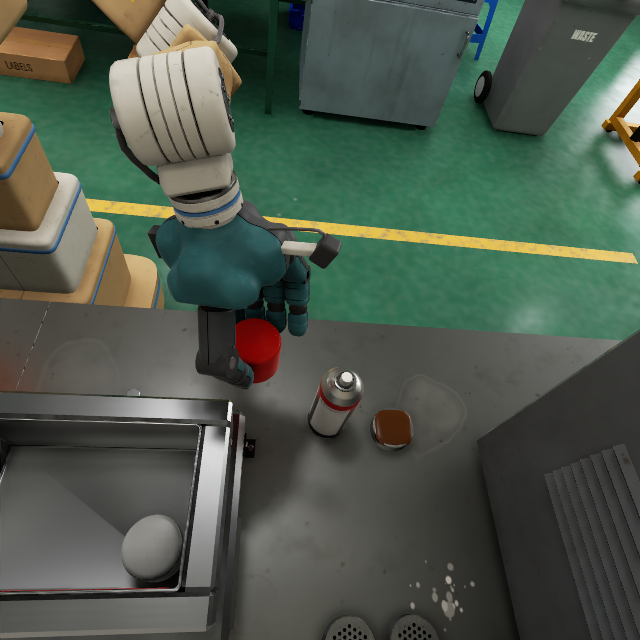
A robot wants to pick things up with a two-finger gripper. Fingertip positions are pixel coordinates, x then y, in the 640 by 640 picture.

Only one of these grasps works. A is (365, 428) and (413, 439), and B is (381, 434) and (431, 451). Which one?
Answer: A

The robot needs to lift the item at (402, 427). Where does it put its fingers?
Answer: [[371, 412], [410, 449]]

